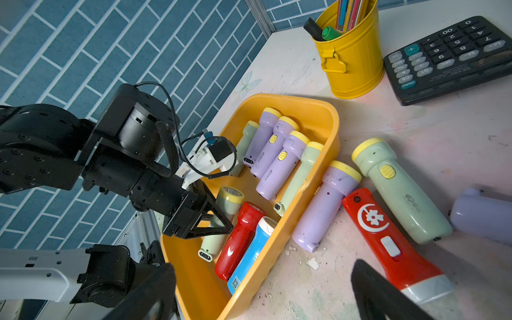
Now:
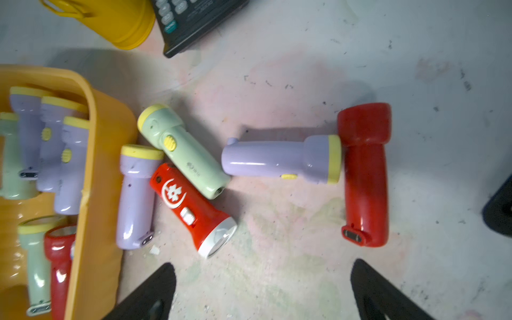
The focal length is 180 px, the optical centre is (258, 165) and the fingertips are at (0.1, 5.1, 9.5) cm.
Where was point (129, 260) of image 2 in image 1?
[283, 258]
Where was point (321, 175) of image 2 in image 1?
out of view
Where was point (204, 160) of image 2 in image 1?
[424, 200]
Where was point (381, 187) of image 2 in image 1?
out of view
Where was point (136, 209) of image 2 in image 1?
[323, 216]
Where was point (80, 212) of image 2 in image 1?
[296, 197]
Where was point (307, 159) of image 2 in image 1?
out of view
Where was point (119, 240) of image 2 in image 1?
[297, 235]
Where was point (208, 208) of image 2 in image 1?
[414, 251]
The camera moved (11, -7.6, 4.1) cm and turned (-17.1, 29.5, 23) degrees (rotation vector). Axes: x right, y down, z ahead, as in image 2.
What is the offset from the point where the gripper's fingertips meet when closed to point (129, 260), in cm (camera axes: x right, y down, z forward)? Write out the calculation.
Same point in image 1: (283, 258)
Lens distortion: small
Without the rotation = (283, 258) rotated by (17.1, -29.5, -23) degrees = (214, 201)
Shift in x = 214 - 129 = 85 px
Pixels from centre = 214 - 258 = -44 px
Depth = (focal length * move right - pixels from centre * move ahead) / shift = (180 * 11 - (-44) * 4.1) / 85 = (1980 - (-180.4)) / 85 = 2160.4 / 85 = 25.4 cm
Right of the camera: about -18.2 cm
Down from the camera: about 12.4 cm
Offset = (right, down, depth) - fingertips = (-18.2, 12.4, 25.4) - (0.1, 5.1, 9.5) = (-18.3, 7.3, 15.9) cm
Is that point where the fingertips would close? no
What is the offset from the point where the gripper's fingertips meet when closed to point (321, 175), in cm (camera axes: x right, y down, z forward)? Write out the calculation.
Same point in image 1: out of view, so can't triangulate
Estimated depth: about 17.5 cm
Right of the camera = (x - centre x) * depth / focal length = (321 - 258) * 17.5 / 180 = 6.1 cm
Down from the camera = (y - centre y) * depth / focal length = (175 - 165) * 17.5 / 180 = 1.0 cm
Offset = (right, down, depth) - fingertips = (6.1, 1.0, 17.5) - (0.1, 5.1, 9.5) = (6.0, -4.1, 8.0) cm
Is that point where the fingertips would close? no
